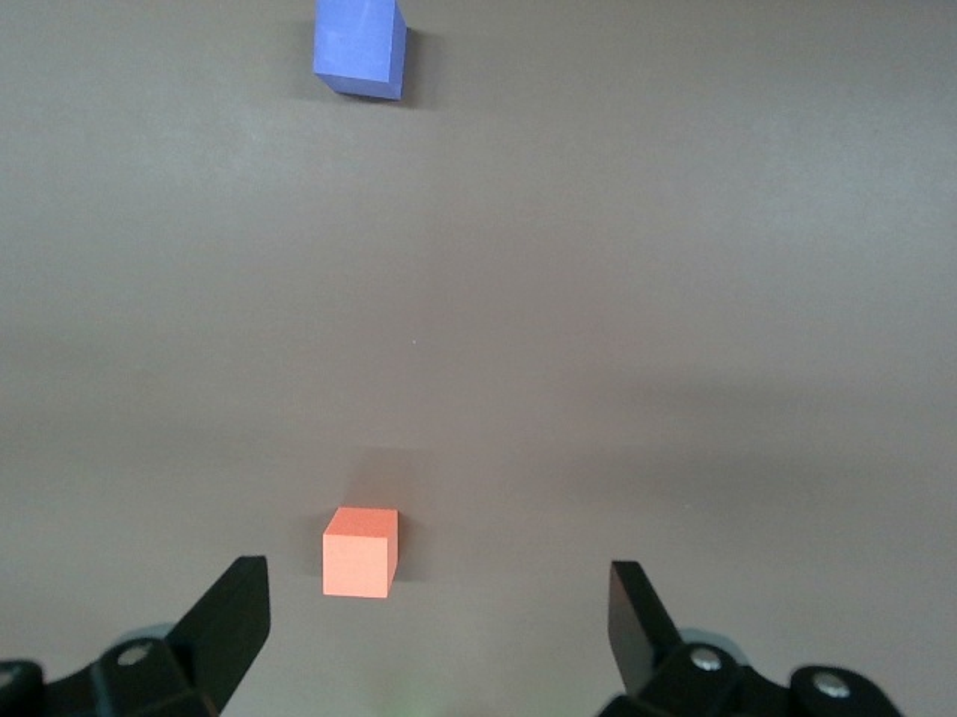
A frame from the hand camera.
### Which direction, right or left, would the blue block at (361, 33) travel in this view if relocated farther from the gripper on the same side?
Left

### Suppose the gripper grabbed at its current spot and missed the blue block at (361, 33); from the camera's view, was the miss to the right or left of the blue block at (361, 33)?
Right

